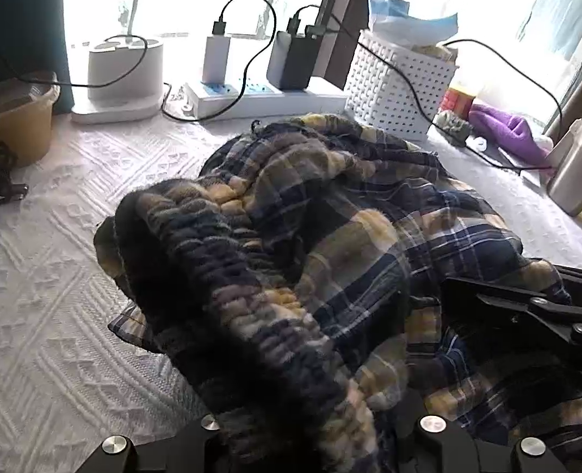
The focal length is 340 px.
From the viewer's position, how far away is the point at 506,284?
138 mm

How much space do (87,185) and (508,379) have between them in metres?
0.296

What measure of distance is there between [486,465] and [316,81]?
436mm

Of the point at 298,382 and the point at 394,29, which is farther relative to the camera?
the point at 394,29

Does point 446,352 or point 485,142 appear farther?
point 485,142

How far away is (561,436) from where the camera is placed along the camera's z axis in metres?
0.096

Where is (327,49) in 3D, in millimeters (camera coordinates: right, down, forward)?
(45, -266, 419)

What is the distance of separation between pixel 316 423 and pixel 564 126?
2.809ft

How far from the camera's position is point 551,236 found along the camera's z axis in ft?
1.026

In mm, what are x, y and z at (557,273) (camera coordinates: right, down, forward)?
(132, 15, 127)

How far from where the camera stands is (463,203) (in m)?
0.157

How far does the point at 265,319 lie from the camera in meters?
0.068

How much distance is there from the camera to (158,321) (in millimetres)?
73

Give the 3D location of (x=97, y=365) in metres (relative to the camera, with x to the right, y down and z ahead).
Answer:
(-0.096, 0.059, 0.135)

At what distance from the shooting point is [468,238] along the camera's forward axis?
143mm

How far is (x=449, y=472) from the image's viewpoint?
5.2 cm

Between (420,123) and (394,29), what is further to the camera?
(420,123)

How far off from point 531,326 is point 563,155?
1.458 ft

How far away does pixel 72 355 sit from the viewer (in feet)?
0.439

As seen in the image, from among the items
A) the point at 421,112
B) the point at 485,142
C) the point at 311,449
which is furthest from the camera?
the point at 485,142

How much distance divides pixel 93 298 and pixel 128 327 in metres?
0.059

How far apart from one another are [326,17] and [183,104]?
235 millimetres

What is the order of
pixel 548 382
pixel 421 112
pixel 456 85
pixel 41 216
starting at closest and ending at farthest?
pixel 548 382
pixel 41 216
pixel 421 112
pixel 456 85
